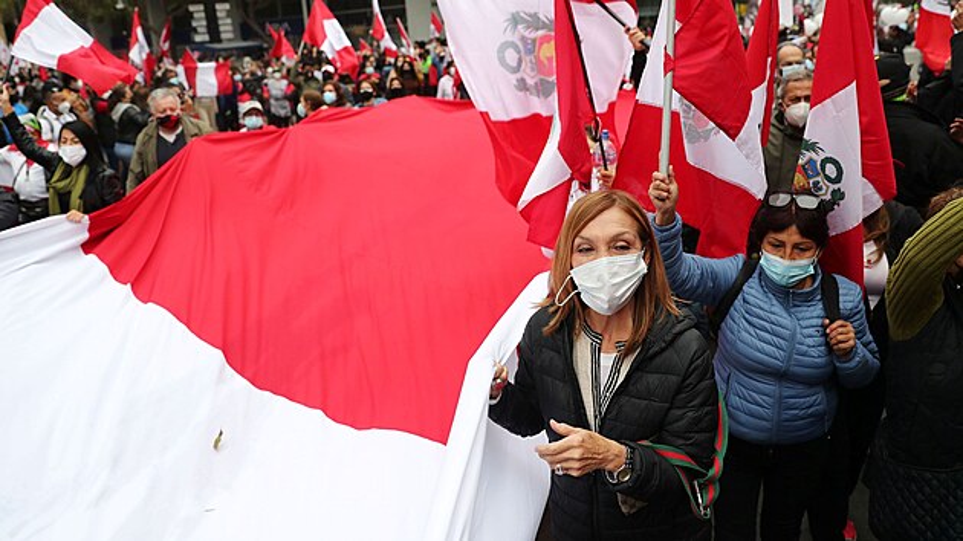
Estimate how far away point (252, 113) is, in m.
7.113
